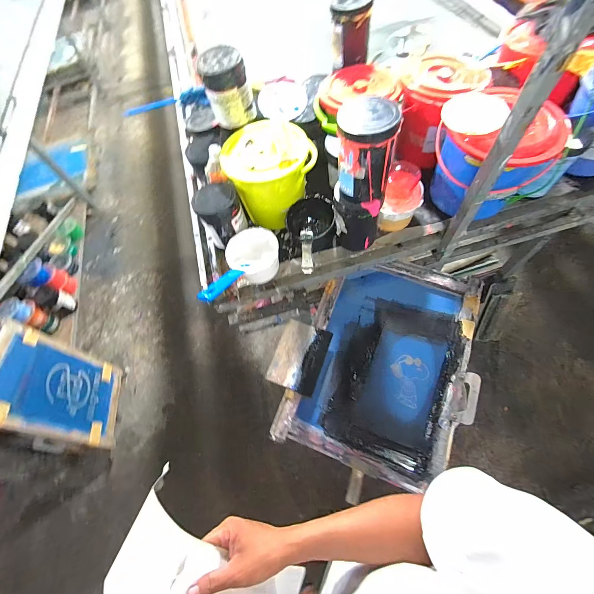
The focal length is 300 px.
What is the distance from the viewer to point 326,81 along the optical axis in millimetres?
797

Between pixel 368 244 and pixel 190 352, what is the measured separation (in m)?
1.240

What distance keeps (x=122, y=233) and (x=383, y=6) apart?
209.8 cm

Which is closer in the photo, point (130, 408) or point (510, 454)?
point (510, 454)

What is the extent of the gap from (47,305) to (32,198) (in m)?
0.844

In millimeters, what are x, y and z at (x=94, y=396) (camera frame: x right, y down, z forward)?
(-932, 460, 1364)

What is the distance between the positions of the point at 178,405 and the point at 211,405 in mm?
183

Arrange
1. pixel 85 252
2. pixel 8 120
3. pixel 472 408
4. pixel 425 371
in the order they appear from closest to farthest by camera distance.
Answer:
pixel 472 408 → pixel 425 371 → pixel 8 120 → pixel 85 252

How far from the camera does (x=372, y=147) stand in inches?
20.48

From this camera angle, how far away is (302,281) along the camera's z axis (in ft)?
2.722

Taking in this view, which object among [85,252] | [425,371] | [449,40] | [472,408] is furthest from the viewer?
[85,252]

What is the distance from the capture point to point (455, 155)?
27.25 inches

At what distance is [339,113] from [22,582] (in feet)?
6.925

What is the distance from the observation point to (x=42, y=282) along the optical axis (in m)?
1.538

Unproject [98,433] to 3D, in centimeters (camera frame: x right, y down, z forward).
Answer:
(-86.3, 59.6, 129.2)

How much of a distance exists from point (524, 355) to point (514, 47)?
4.199ft

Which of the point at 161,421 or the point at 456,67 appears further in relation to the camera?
the point at 161,421

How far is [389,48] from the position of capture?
1.168 meters

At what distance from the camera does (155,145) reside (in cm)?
243.8

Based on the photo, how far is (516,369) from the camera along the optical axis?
145.4cm

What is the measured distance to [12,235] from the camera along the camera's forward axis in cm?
170.5

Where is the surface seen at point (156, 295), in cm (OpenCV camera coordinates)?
(-86.6, -1.1, 182.5)

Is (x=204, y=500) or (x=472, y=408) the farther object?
(x=204, y=500)
